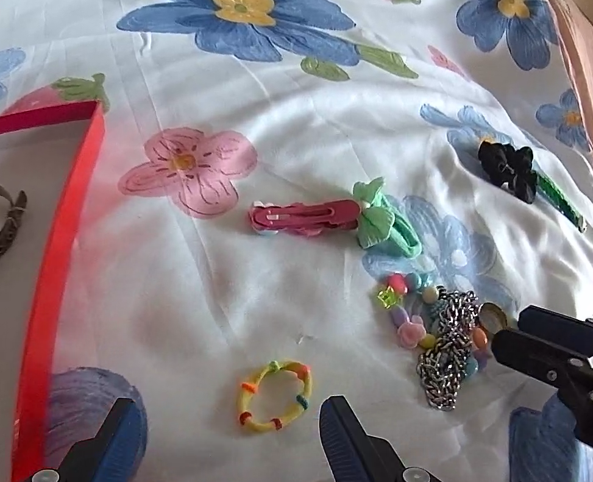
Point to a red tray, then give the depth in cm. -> (53, 270), 14 cm
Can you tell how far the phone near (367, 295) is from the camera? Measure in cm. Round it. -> I can't answer that: there isn't a phone in the photo.
